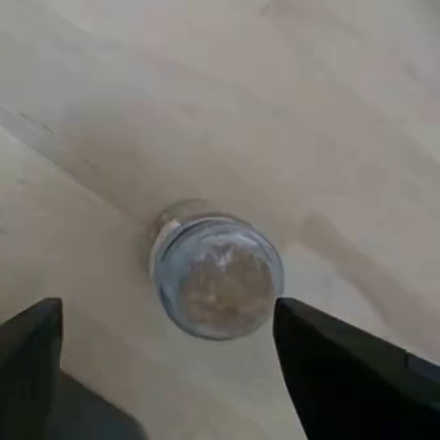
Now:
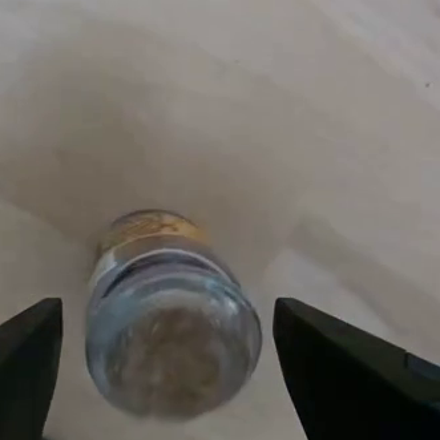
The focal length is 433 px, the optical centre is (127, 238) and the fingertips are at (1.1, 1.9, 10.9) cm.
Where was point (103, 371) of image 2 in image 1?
[172, 296]
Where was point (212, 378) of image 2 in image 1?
[249, 298]
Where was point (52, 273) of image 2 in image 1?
[115, 247]
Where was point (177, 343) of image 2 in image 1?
[227, 271]
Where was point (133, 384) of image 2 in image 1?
[195, 303]
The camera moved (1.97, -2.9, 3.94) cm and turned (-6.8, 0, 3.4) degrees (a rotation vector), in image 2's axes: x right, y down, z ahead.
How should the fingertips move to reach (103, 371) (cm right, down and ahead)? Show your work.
Same point in image 1: (172, 296)
Lens distortion: small
Without the rotation = (172, 296) rotated by (6.8, 0, -3.4) degrees = (173, 242)
Parallax in y = 242 - 371 = -129 px
Pixels from centre = 242 - 238 = 4 px
Depth = (focal length * move down - pixels from centre * move ahead) / parallax = (433 * (-2.9) - 4 * 3.94) / (-129) = (-1255.7 - 15.76) / (-129) = -1271.46 / (-129) = 9.9 cm
Right of the camera = (x - centre x) * depth / focal length = (103 - 127) * 9.9 / 433 = -0.5 cm
Down from the camera = (y - centre y) * depth / focal length = (371 - 238) * 9.9 / 433 = 3.0 cm
Offset = (right, down, depth) - fingertips = (-0.5, 3.0, 9.9) - (1.1, 1.9, 10.9) = (-1.6, 1.1, -1.0) cm
Would closing now pinch that exact spot? yes
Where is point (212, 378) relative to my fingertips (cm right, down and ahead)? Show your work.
Same point in image 1: (249, 298)
Lens distortion: small
Without the rotation = (249, 298) rotated by (6.8, 0, -3.4) degrees = (250, 239)
Parallax in y = 239 - 378 = -139 px
Pixels from centre = 239 - 238 = 1 px
Depth = (focal length * move down - pixels from centre * move ahead) / parallax = (433 * (-2.9) - 1 * 3.94) / (-139) = (-1255.7 - 3.94) / (-139) = -1259.64 / (-139) = 9.1 cm
Right of the camera = (x - centre x) * depth / focal length = (212 - 127) * 9.1 / 433 = 1.8 cm
Down from the camera = (y - centre y) * depth / focal length = (378 - 238) * 9.1 / 433 = 2.9 cm
Offset = (right, down, depth) - fingertips = (1.8, 2.9, 9.1) - (1.1, 1.9, 10.9) = (0.7, 1.0, -1.8) cm
Would closing now pinch that exact spot? yes
